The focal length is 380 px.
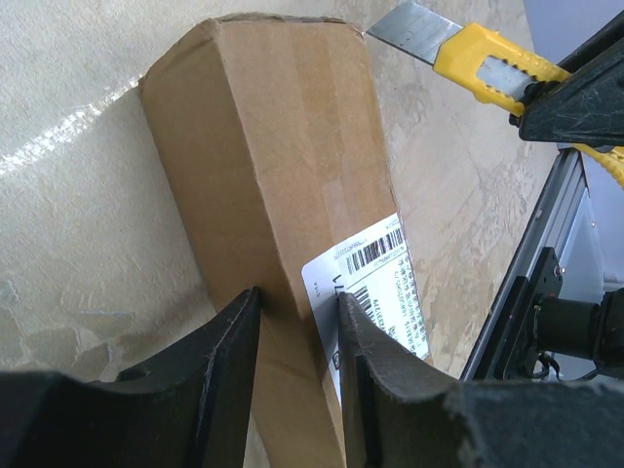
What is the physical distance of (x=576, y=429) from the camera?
0.031m

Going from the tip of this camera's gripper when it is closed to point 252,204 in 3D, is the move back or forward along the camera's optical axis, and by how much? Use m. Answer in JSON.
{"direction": "back", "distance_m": 0.022}

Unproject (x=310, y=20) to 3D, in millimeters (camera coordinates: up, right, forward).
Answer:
(75, -3, 131)

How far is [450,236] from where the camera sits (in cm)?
33.9

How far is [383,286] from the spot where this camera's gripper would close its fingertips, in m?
0.040

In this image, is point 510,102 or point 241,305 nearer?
point 241,305

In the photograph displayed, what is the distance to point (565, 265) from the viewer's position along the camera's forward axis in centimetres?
53.9

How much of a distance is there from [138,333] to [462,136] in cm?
31.2

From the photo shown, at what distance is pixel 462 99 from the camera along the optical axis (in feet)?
1.141

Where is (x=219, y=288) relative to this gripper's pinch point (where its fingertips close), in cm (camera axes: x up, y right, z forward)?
(0.1, -3.6, 2.4)

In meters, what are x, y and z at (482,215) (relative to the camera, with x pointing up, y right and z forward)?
(0.021, 0.164, 0.380)

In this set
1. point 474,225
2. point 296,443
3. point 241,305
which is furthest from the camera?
point 474,225

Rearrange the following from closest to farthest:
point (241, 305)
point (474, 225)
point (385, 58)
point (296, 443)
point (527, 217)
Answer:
point (241, 305) < point (296, 443) < point (385, 58) < point (474, 225) < point (527, 217)

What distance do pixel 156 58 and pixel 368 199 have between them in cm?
11.2

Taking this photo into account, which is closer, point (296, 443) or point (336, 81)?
point (336, 81)

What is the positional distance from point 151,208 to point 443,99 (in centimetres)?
26.3

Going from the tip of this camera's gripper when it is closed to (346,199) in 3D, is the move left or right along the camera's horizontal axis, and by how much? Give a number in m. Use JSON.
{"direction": "right", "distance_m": 0.019}

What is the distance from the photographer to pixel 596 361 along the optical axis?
38.4cm

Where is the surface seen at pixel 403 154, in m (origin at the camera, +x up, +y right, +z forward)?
(0.063, 0.064, 0.288)

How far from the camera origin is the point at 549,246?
19.31 inches

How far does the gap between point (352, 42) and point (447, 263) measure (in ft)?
0.779

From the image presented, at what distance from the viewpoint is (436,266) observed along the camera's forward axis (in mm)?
323

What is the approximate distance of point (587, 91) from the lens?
0.466 ft

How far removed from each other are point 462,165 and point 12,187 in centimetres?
32.9

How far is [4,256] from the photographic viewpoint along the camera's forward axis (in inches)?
5.24

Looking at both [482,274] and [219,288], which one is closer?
[219,288]

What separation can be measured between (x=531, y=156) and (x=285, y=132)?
1.457 ft
